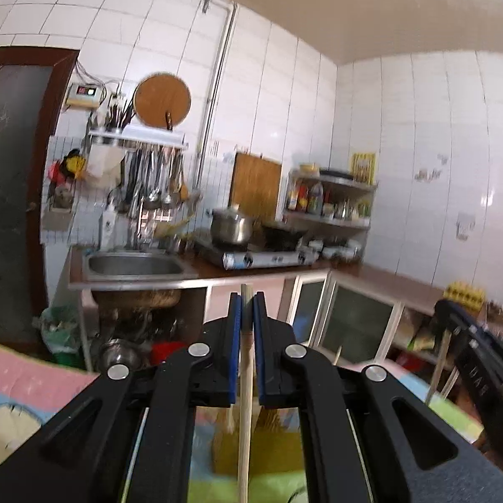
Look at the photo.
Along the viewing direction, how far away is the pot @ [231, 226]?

around 139.7 cm

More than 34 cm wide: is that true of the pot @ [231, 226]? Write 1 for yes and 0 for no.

0

